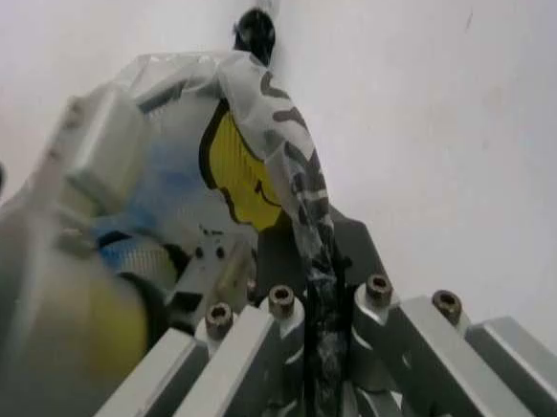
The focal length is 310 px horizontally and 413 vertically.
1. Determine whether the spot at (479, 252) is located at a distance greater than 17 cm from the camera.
yes
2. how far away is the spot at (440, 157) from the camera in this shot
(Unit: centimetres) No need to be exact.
It's about 39 cm away.
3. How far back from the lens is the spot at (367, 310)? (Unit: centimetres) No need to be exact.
Estimated at 9 cm.
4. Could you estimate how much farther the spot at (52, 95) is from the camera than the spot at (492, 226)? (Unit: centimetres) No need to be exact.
Just about 13 cm.
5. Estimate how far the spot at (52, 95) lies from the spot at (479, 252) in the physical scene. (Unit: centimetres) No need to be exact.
Straight line: 68 cm.
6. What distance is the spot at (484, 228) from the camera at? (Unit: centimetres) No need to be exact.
The depth is 39 cm.
